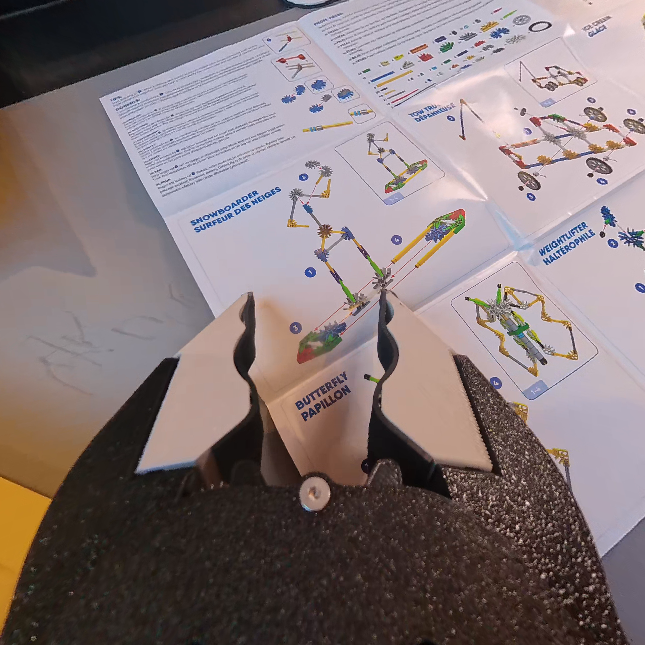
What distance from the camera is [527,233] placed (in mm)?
184

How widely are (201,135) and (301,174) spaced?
0.087 m

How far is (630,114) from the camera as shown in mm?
215

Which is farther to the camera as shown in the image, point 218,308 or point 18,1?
point 18,1

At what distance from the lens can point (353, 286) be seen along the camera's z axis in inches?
6.79

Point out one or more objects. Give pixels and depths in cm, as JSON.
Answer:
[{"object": "scuffed grey tabletop", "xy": [87, 279], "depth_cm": 17.5}]

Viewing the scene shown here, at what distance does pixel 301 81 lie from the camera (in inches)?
8.92

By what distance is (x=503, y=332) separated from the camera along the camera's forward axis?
0.164 m

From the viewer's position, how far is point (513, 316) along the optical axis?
0.167 m

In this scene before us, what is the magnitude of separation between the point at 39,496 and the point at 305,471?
134mm

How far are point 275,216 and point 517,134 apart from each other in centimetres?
19.8

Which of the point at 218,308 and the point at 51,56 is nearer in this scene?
the point at 218,308

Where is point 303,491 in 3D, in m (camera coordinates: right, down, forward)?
(-0.004, 0.035, 0.055)

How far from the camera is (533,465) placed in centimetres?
6.1

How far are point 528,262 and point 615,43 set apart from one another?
25.0 centimetres

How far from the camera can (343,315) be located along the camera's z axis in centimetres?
16.6

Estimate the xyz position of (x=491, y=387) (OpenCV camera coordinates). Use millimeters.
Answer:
(50, 19, 80)
